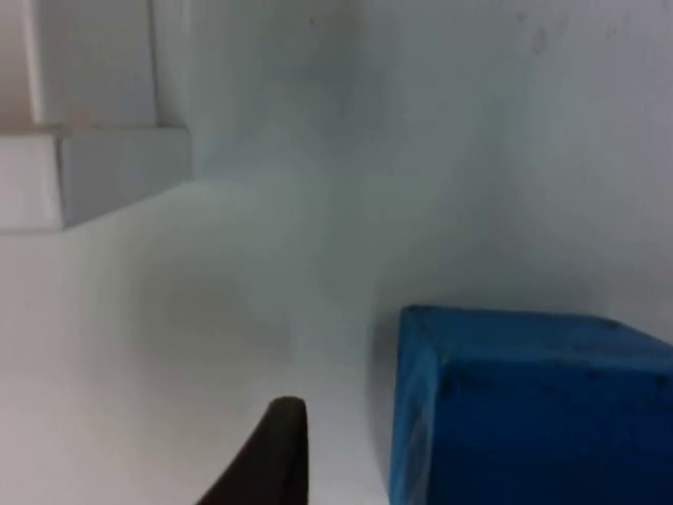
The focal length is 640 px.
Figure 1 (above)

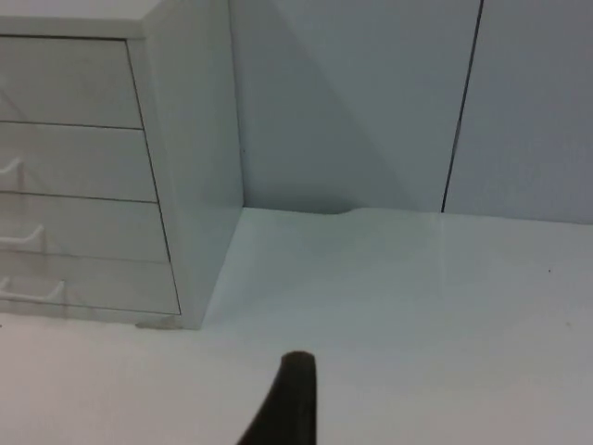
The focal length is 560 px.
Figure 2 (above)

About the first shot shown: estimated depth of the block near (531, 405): 0.107 metres
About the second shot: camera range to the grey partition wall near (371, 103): 0.716 metres
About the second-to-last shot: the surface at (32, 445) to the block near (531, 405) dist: 0.117 metres
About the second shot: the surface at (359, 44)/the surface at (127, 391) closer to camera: the surface at (127, 391)
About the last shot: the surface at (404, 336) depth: 0.618 metres
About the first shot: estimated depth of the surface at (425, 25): 0.149 metres
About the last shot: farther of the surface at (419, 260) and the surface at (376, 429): the surface at (419, 260)
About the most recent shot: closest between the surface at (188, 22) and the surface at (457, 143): the surface at (188, 22)
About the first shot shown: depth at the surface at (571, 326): 0.140 metres
